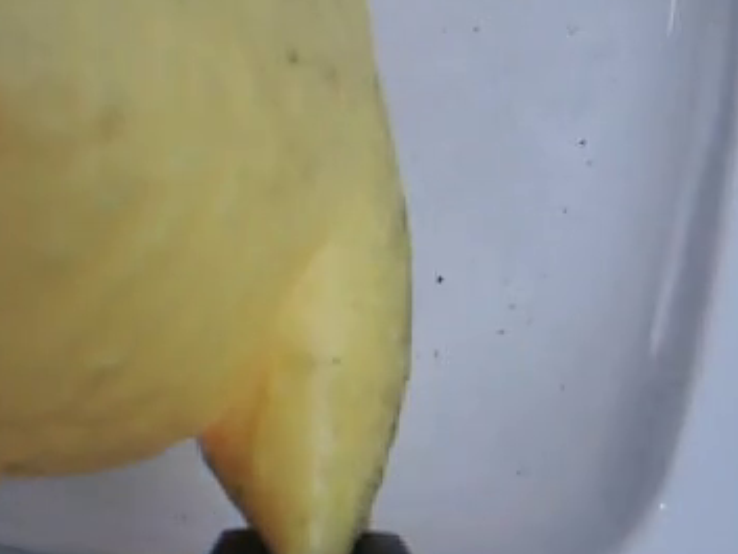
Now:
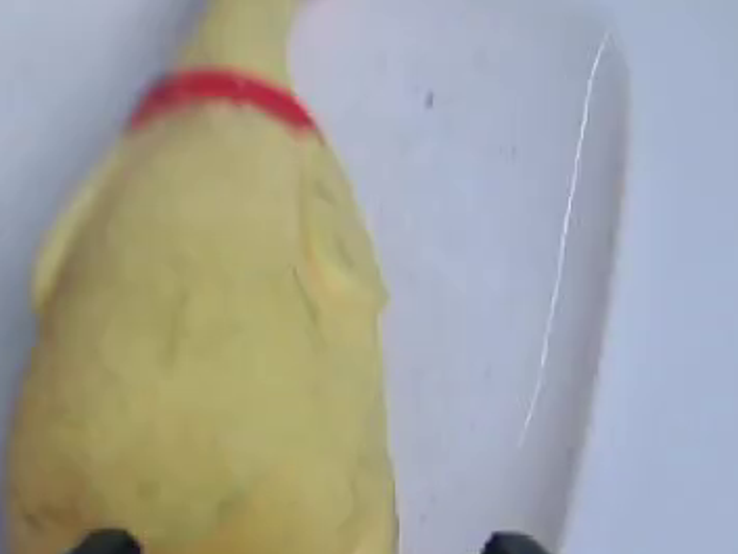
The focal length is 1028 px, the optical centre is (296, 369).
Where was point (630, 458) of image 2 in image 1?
out of view
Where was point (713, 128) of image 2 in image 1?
out of view
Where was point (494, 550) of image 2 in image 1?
on the gripper
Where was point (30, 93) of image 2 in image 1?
out of view
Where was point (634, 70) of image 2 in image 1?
out of view
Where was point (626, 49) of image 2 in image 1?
out of view
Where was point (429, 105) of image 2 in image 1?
out of view
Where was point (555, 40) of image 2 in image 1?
out of view
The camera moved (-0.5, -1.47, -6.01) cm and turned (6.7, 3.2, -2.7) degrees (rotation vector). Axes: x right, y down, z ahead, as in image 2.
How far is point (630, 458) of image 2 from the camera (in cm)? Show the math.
Match in image 1: out of view, so can't triangulate
Estimated depth ≈ 28.5 cm
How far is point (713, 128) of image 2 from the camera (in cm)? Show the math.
Match in image 1: out of view, so can't triangulate
Estimated depth ≈ 32.0 cm
